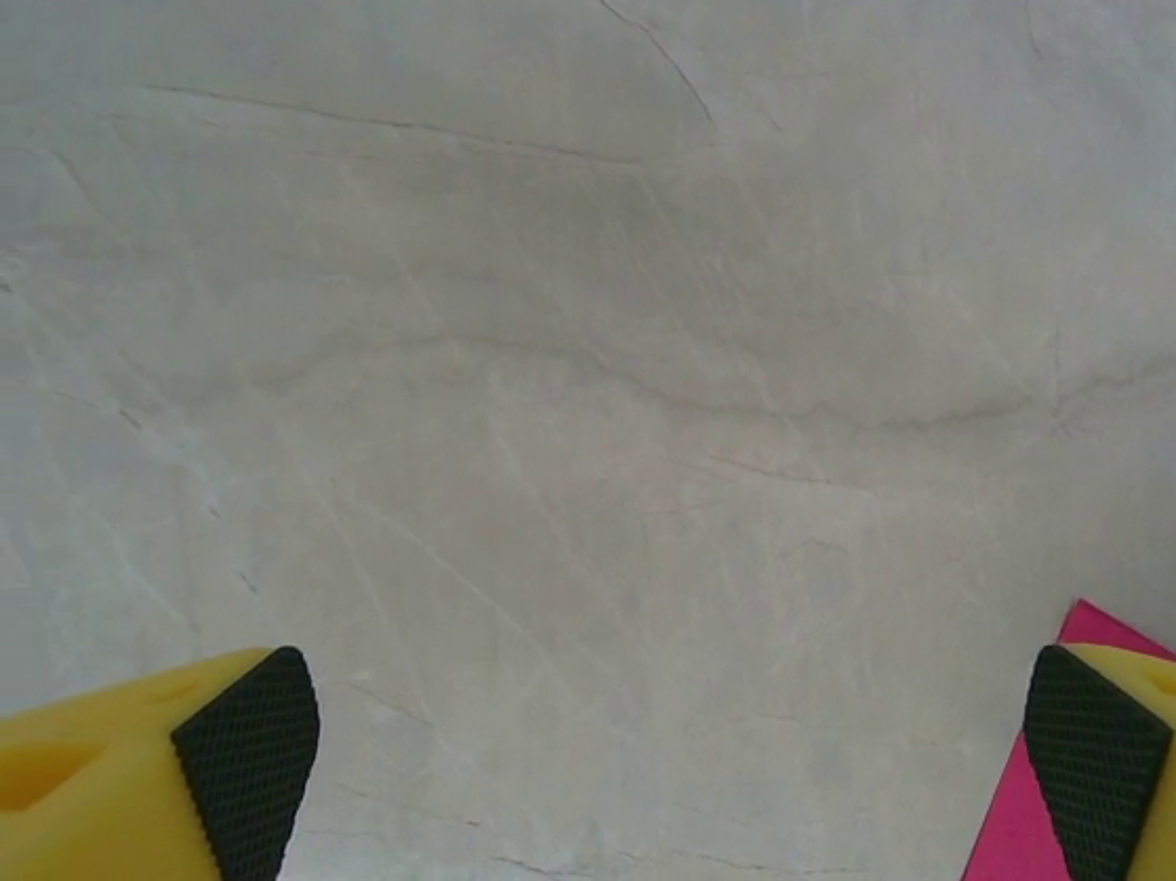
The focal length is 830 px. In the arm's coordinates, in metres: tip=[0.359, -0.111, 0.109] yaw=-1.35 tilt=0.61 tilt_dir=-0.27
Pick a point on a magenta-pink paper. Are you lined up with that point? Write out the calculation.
Magenta-pink paper: at (1017, 848)
Going straight down, the gripper lands at: (532, 574)
Error right in the image ≈ 0.124 m
Error up in the image ≈ -0.077 m
Image right, in the arm's axes = (cos(yaw), sin(yaw)) = (cos(-1.35), sin(-1.35)) = (0.219, -0.976)
Image up, in the arm's axes = (-sin(yaw), cos(yaw)) = (0.976, 0.219)
Move = error right × image right + error up × image up = 0.124 × (0.219, -0.976) + (-0.077) × (0.976, 0.219) = (-0.048, -0.138) m
New position = tip + move = (0.359, -0.111) + (-0.048, -0.138) = (0.311, -0.249) m
Distance to move = √((-0.048)² + (-0.138)²) = 0.146 m
Lined up (within 0.02 m)? 0.146 ≥ 0.02, so no
